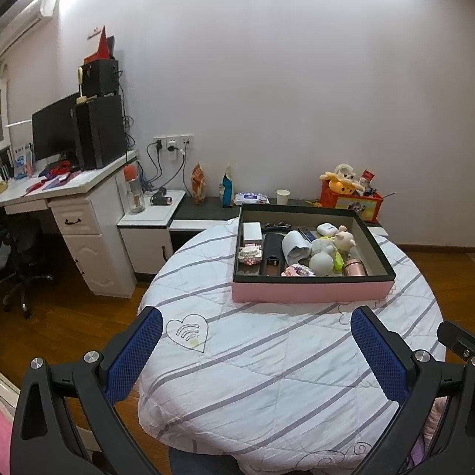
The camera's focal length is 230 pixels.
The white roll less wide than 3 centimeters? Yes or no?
No.

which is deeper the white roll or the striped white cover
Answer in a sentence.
Between the white roll and the striped white cover, the greater distance from the camera belongs to the white roll.

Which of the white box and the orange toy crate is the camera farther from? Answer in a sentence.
Of the pair the white box and the orange toy crate, the one farther out is the orange toy crate.

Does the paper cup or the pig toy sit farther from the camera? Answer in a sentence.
Of the paper cup and the pig toy, the one sitting further away is the paper cup.

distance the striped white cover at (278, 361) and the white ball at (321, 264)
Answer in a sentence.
The real-world distance between the striped white cover and the white ball is approximately 18.7 centimeters.

